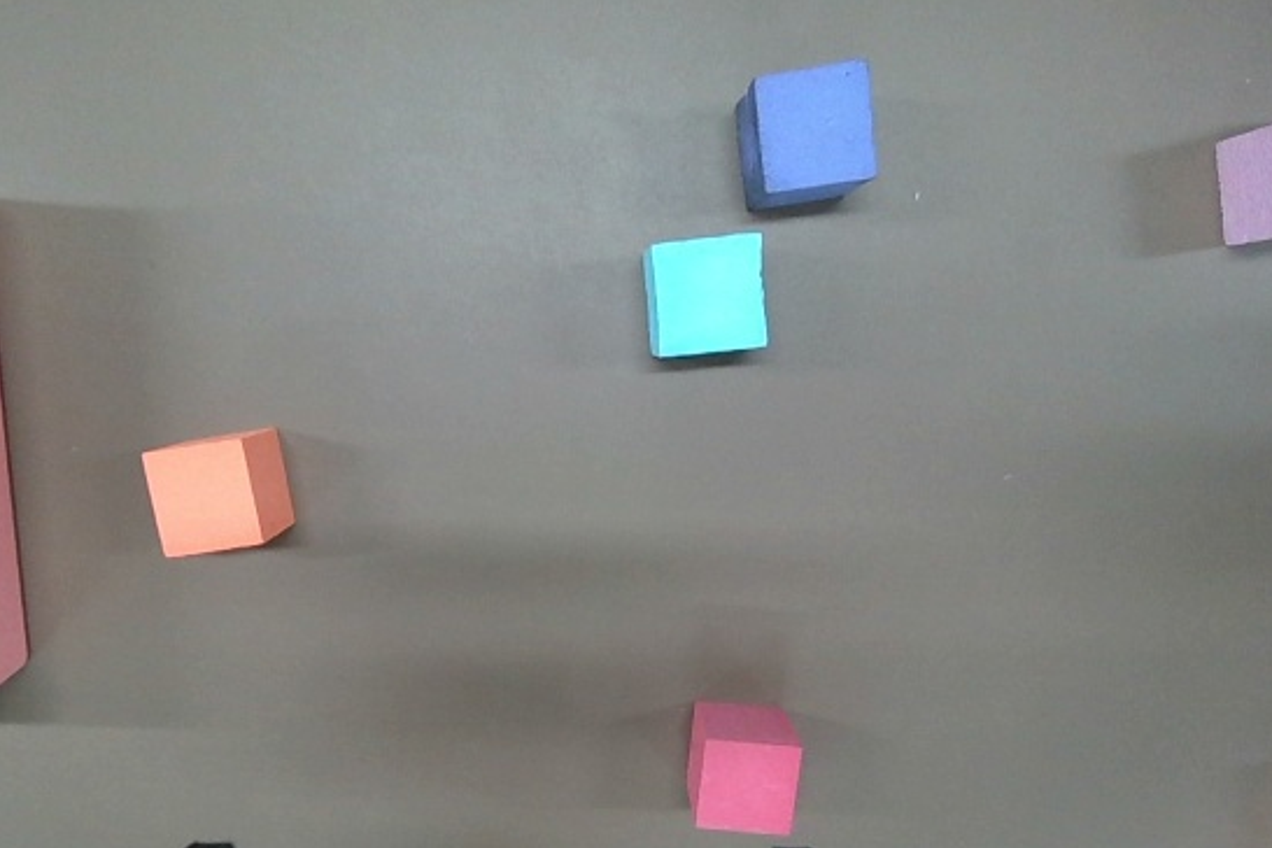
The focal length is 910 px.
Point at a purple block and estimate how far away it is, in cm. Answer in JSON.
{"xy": [1259, 161], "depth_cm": 48.9}
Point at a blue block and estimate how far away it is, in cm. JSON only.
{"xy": [807, 150], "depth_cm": 46.5}
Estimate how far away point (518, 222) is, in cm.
53.4
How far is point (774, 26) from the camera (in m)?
0.509
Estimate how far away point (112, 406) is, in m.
0.562
